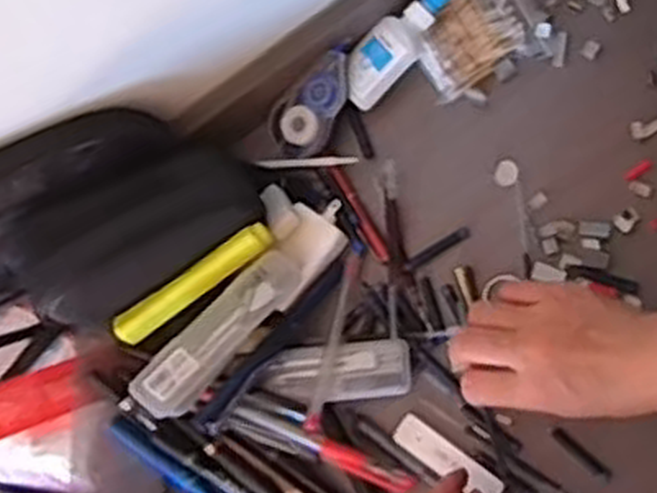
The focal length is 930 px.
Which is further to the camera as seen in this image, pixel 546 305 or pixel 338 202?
pixel 338 202

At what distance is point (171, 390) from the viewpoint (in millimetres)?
614

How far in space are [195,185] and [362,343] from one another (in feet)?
0.48

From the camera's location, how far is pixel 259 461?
2.092 ft

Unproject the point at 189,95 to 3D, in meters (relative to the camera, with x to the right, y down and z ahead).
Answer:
(-0.088, -0.101, 0.654)

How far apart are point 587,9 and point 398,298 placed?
0.826 feet

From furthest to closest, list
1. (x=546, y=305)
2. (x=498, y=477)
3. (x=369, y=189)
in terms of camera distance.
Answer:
(x=369, y=189) → (x=498, y=477) → (x=546, y=305)

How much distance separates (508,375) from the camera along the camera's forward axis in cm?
54.1

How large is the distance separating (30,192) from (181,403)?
0.506 ft

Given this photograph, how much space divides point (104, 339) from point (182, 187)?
0.11 meters

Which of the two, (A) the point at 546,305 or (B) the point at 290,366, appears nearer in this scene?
(A) the point at 546,305

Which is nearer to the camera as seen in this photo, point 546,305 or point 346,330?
point 546,305

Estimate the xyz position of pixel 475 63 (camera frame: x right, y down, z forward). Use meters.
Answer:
(0.104, -0.131, 0.659)

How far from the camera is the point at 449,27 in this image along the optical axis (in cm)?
65.5

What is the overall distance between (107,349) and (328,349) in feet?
0.44

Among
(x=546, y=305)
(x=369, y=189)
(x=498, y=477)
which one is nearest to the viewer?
(x=546, y=305)

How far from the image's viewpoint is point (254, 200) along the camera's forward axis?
2.096 feet

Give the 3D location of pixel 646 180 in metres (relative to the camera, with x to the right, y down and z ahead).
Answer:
(0.218, -0.043, 0.620)

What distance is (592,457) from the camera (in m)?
0.60

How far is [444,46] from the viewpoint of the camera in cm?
65.9

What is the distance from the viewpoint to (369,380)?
634mm

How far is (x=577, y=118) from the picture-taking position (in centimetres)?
64.5

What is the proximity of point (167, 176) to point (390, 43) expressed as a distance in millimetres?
173
